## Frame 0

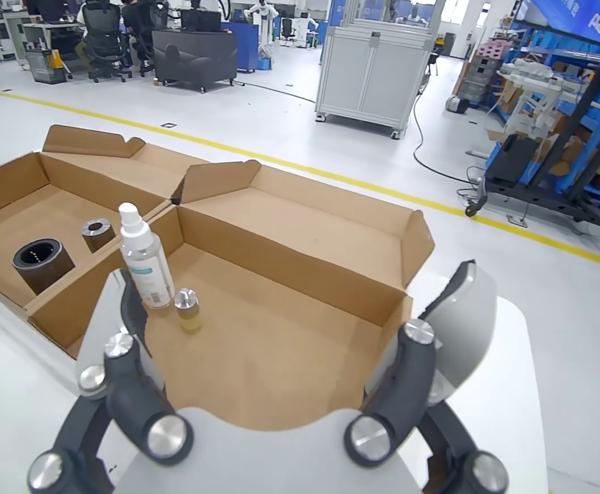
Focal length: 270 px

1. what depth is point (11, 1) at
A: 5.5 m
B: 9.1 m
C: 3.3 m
C: 3.3 m
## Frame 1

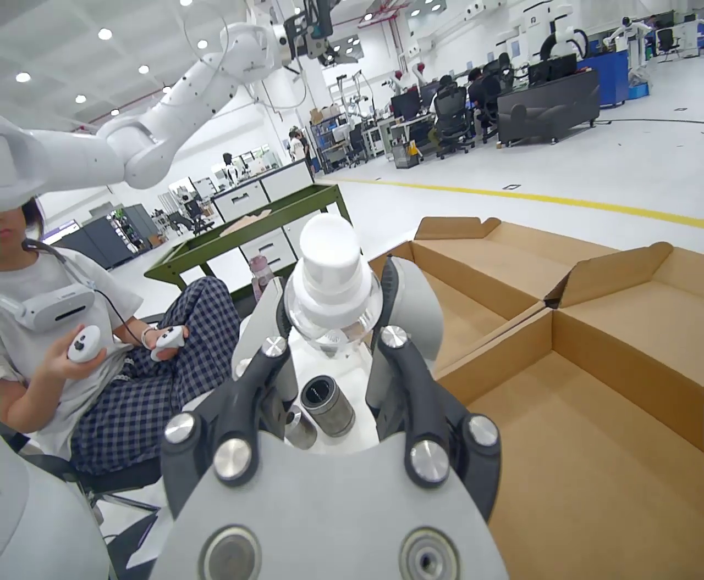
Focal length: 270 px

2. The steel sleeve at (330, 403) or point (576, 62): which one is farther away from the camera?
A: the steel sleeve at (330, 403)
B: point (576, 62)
B: point (576, 62)
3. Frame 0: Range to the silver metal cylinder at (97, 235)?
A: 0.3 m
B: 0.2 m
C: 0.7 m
A: 0.3 m
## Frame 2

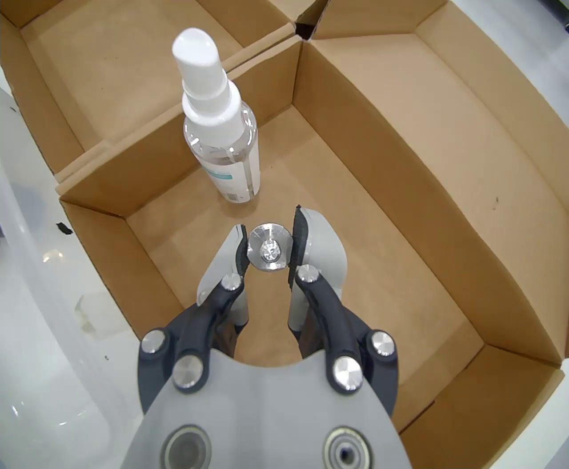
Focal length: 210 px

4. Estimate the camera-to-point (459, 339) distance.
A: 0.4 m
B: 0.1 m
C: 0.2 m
C: 0.2 m
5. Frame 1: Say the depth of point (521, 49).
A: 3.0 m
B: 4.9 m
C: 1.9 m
A: 3.0 m
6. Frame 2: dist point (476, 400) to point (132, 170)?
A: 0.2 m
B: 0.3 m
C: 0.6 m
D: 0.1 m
B: 0.3 m
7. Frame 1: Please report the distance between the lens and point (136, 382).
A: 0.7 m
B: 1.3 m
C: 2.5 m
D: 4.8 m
A: 0.7 m
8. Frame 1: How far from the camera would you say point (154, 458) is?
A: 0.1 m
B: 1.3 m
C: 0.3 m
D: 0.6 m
D: 0.6 m
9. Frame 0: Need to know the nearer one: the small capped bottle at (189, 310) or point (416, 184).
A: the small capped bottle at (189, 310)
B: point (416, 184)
A: the small capped bottle at (189, 310)
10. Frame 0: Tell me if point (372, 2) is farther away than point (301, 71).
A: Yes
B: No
B: No
